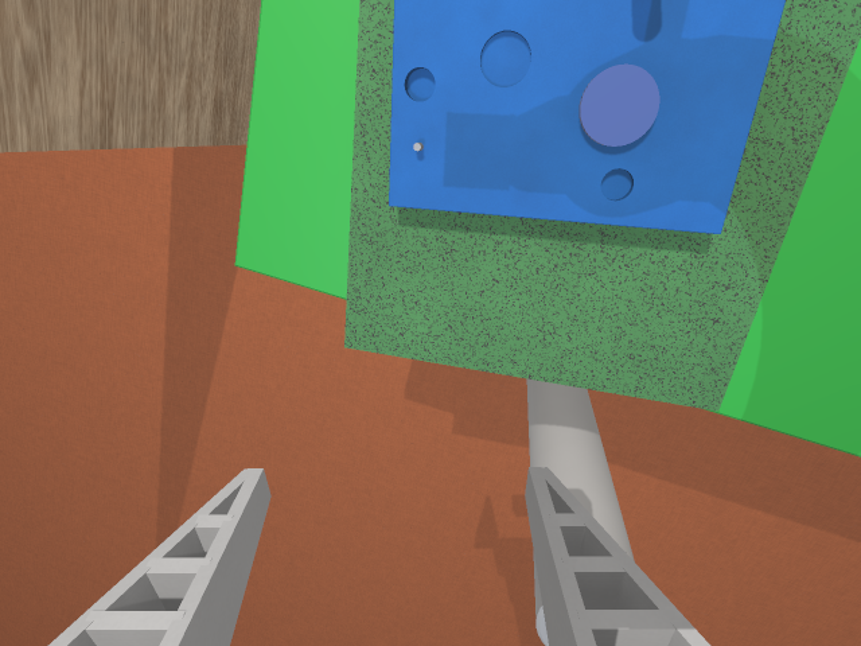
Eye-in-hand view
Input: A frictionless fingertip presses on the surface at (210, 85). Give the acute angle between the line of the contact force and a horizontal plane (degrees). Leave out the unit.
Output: 0
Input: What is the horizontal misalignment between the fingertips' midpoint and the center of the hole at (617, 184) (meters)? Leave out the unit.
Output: 0.10
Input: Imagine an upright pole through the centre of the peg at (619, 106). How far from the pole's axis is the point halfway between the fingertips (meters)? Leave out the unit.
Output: 0.12
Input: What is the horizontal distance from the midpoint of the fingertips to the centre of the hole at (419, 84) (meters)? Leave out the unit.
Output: 0.11
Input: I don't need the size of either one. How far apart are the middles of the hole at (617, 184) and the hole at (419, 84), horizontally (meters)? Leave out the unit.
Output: 0.12
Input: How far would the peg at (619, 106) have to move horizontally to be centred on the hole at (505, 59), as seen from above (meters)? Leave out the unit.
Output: 0.06
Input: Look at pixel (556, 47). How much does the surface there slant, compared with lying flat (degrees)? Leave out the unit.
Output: 0
